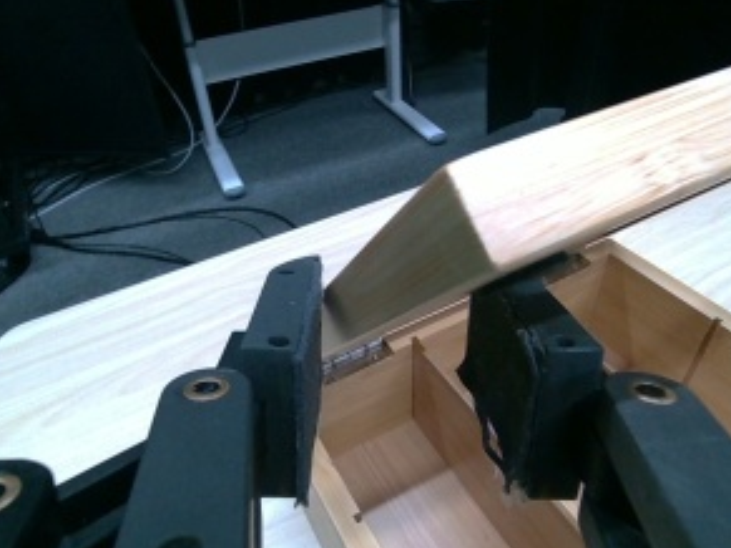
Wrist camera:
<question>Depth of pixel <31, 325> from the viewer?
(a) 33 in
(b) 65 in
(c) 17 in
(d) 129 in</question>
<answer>c</answer>
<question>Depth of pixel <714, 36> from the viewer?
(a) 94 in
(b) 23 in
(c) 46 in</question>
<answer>c</answer>
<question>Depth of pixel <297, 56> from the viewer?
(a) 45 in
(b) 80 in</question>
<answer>b</answer>
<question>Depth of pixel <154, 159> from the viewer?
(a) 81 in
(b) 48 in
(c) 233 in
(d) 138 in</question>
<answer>a</answer>
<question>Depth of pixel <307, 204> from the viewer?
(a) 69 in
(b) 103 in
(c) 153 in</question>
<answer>a</answer>
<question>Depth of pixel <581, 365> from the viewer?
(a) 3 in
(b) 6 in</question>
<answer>a</answer>
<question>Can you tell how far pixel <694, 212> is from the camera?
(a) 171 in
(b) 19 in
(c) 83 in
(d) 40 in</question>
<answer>b</answer>
